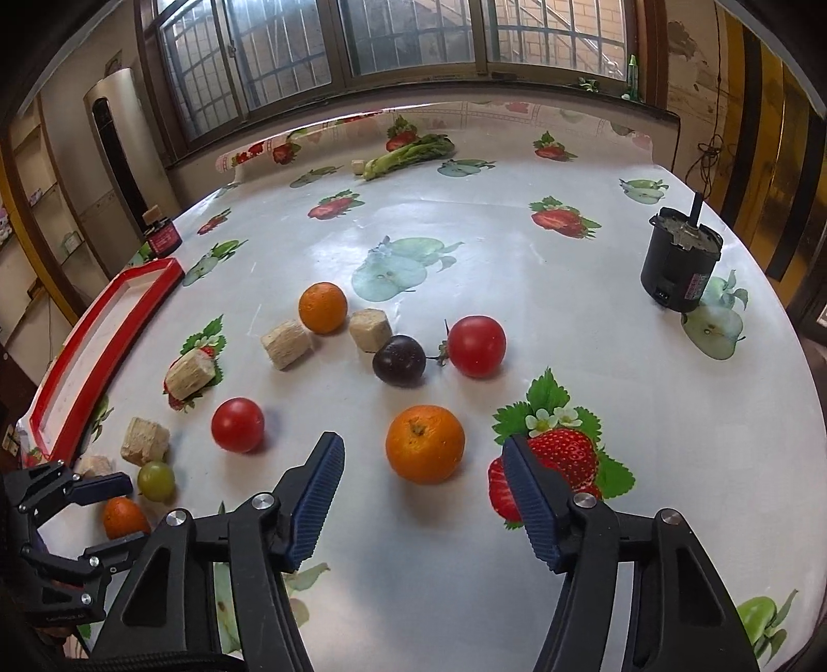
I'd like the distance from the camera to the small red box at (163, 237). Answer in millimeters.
Around 376 millimeters.
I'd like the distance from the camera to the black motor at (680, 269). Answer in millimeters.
Around 165 millimeters.
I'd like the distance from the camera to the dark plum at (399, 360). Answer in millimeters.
Around 168 millimeters.
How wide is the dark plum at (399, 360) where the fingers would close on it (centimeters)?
Around 2.8 centimeters.
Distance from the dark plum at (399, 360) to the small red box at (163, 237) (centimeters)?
Around 51.3 centimeters.
